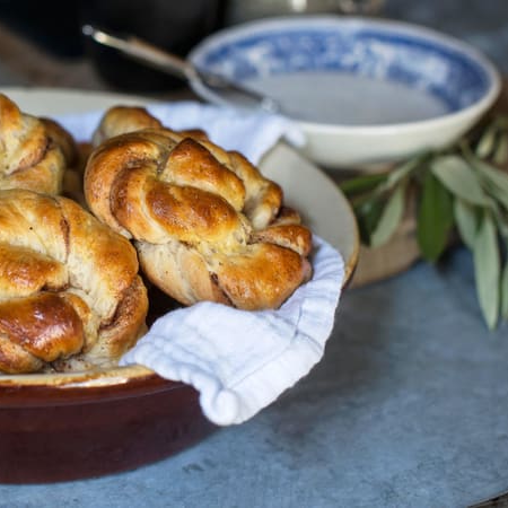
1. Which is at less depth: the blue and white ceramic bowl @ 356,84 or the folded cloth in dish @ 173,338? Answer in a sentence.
The folded cloth in dish is in front.
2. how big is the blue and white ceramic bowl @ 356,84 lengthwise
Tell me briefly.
Approximately 188 mm.
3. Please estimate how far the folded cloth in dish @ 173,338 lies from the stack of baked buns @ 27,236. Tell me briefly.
Looks like 70 mm.
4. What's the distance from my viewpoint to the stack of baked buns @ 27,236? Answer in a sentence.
It's roughly 584 mm from the lens.
